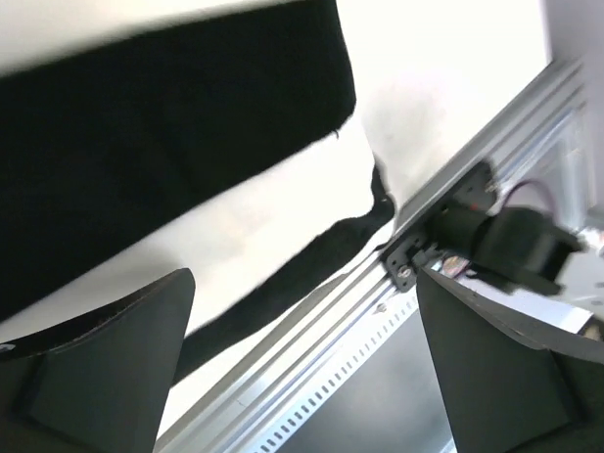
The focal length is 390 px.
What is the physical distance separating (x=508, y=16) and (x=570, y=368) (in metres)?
0.527

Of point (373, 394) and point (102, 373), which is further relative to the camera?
point (373, 394)

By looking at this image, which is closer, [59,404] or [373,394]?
[59,404]

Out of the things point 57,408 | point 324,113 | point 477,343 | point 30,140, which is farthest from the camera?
point 324,113

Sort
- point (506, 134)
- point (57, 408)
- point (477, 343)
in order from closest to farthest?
point (57, 408)
point (477, 343)
point (506, 134)

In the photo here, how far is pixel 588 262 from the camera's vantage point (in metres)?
0.376

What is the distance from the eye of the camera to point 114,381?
0.091 metres

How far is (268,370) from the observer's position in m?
0.430

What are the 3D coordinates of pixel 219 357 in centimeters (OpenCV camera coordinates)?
(-8.4, 13.5, 39.3)

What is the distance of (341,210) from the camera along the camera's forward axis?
39.6 cm

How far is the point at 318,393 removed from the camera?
19.05 inches

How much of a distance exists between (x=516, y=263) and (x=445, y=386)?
0.313 meters

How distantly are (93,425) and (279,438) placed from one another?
44.7 cm

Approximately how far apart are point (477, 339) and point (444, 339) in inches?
0.97

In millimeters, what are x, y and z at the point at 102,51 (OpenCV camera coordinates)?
(-127, -111, 245)

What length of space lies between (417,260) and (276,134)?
26.8cm

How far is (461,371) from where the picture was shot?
106 mm

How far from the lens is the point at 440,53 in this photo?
0.422 metres

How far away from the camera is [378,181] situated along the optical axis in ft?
1.398

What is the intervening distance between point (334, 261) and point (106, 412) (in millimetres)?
336

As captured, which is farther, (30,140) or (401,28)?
(401,28)

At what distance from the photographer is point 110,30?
9.68 inches

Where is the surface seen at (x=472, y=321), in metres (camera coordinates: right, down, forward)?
(0.044, 0.025, 0.098)
